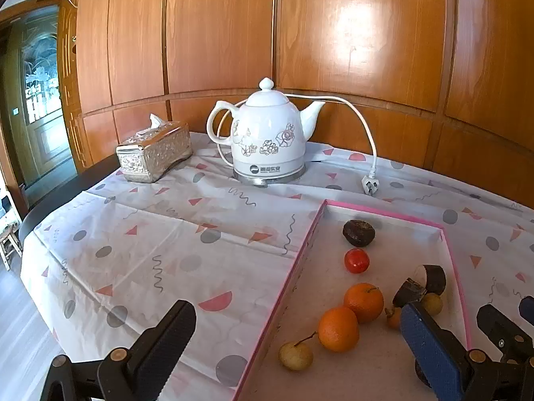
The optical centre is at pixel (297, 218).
**Roughly where is the white teapot relative to the camera, in millimetres? Use x right, y down, z forward for the axes and give x, y, z.**
[-48, -159, 405]

